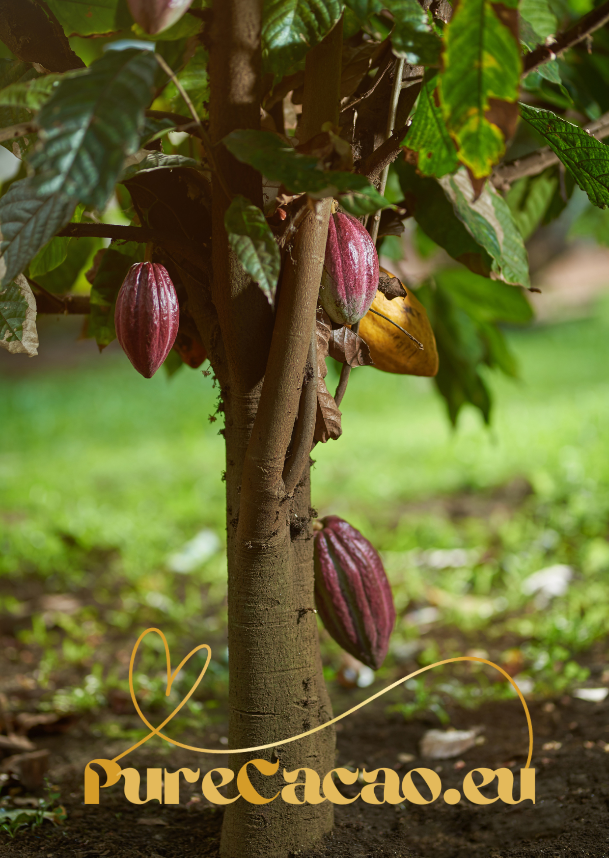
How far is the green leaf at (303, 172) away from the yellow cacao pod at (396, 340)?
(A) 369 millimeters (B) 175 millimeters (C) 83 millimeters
(A) 369 millimeters
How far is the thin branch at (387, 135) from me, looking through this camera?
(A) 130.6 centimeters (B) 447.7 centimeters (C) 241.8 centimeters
(A) 130.6 centimeters
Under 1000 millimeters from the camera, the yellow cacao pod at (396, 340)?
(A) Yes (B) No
(B) No
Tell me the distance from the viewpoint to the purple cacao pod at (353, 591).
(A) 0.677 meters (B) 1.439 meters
(B) 1.439 meters
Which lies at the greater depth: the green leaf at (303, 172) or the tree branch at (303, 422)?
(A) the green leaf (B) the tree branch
(B) the tree branch
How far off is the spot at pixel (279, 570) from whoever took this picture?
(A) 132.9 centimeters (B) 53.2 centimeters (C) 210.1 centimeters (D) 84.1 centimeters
(A) 132.9 centimeters
